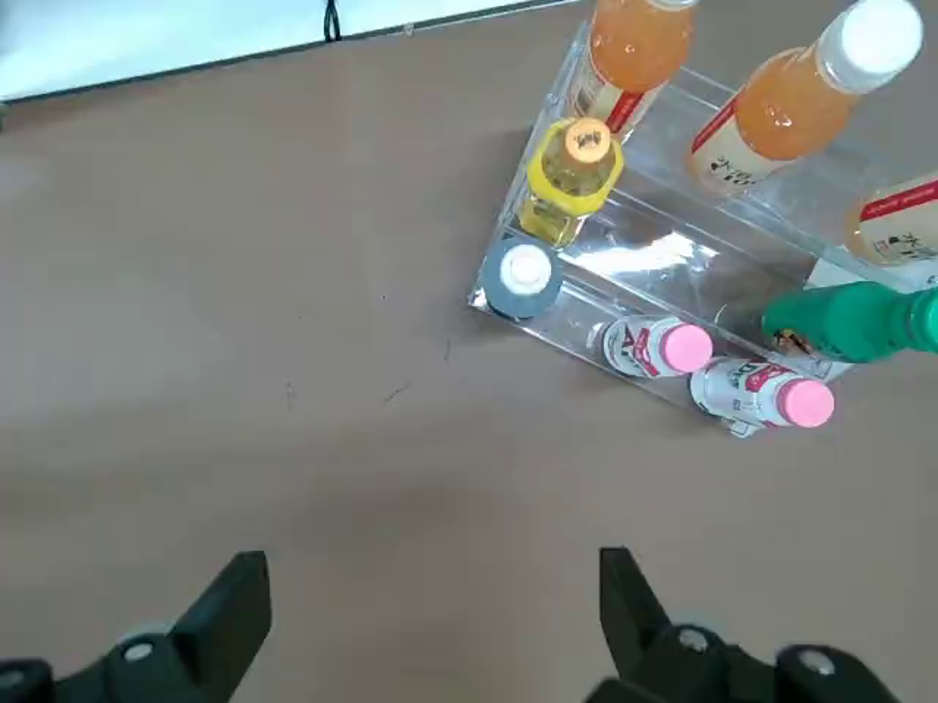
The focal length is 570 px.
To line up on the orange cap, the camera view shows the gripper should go up.
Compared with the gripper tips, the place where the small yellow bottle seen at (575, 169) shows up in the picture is higher.
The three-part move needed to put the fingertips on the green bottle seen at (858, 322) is 11.8 inches right, 1.8 inches up and 10.9 inches forward.
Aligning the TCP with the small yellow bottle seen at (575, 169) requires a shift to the right.
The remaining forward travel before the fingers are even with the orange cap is 8.4 inches.
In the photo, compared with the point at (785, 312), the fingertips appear lower.
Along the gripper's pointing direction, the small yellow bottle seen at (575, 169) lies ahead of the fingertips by 8.8 inches.
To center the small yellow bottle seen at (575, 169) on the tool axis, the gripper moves 2.9 inches right and 5.8 inches up.
